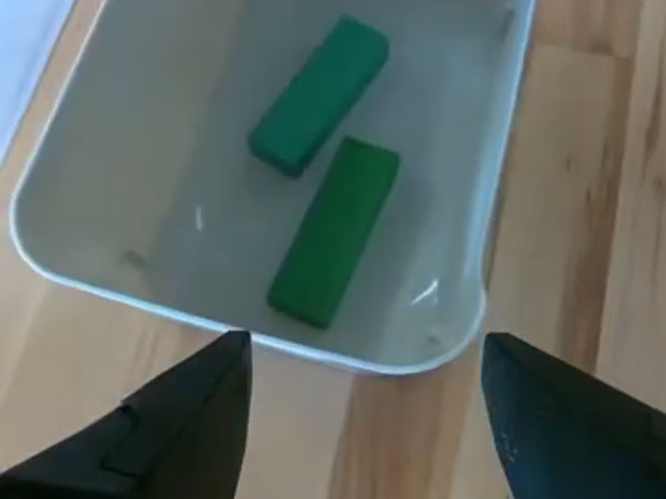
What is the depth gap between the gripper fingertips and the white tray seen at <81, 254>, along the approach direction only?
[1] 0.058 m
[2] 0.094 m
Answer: 2
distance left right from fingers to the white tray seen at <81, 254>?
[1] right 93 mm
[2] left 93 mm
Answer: 2
